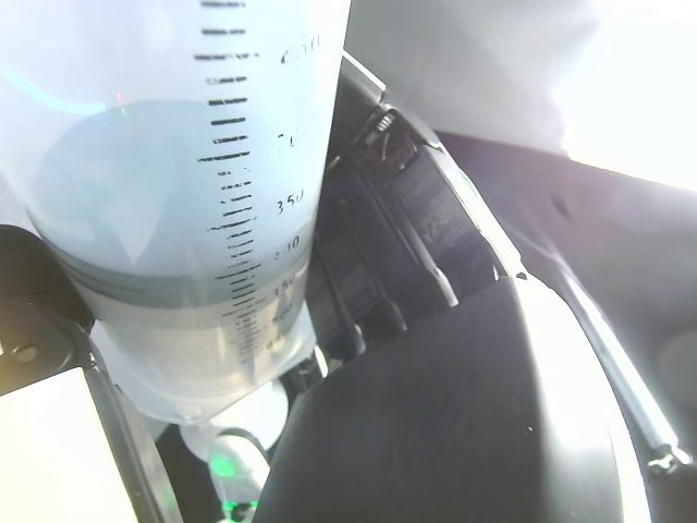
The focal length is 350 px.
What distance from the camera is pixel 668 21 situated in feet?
0.819

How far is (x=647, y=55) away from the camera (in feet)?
0.876

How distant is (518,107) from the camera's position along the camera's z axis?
0.331 meters

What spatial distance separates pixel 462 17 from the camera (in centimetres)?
30.2

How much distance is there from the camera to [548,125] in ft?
1.079
